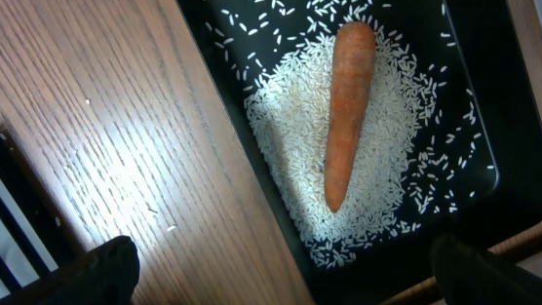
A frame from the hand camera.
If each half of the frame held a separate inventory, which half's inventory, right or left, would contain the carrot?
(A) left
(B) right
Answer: B
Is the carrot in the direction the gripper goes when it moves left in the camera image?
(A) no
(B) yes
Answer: A
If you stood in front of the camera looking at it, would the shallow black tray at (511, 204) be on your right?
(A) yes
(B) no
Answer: B
